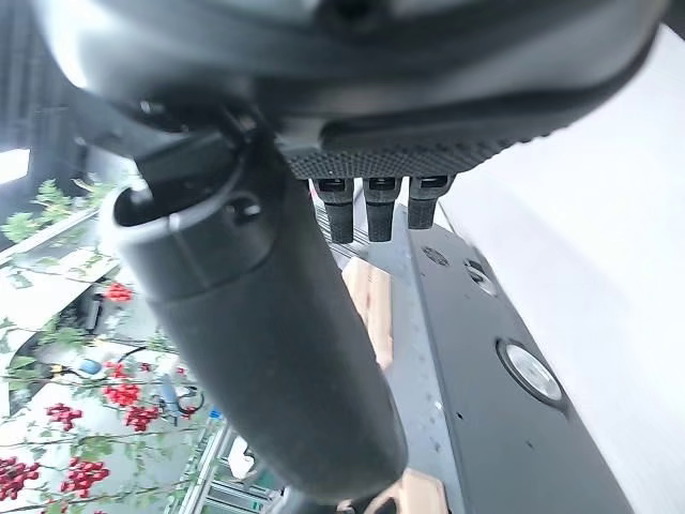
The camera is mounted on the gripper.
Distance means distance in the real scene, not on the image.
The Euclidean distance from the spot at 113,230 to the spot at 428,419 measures 0.572 m.
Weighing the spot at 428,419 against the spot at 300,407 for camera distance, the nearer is the spot at 300,407.
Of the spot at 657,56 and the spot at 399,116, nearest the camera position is the spot at 399,116.
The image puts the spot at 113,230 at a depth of 0.052 m.
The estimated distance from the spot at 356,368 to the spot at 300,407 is 0.015 m.
